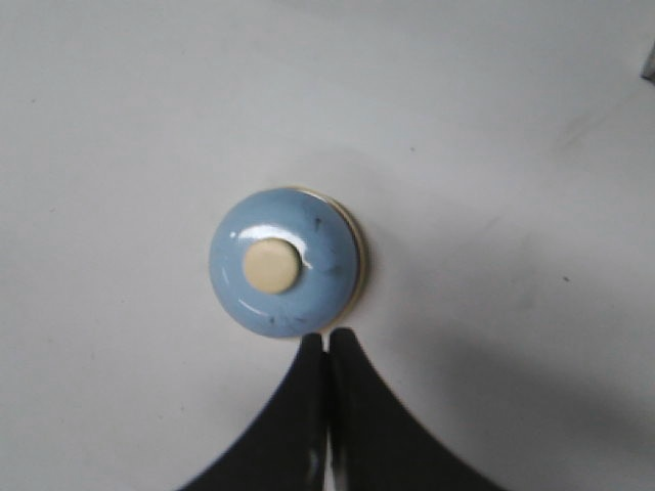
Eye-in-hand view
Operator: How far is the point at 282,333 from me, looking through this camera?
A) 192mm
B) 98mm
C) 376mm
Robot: A)
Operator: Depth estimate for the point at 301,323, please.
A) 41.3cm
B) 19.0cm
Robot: B)
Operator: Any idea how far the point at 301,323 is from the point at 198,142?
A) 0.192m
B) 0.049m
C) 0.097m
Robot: C)
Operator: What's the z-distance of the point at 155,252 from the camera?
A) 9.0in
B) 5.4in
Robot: A)
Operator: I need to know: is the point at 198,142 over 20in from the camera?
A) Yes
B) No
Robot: B)
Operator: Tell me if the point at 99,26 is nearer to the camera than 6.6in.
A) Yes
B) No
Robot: B)
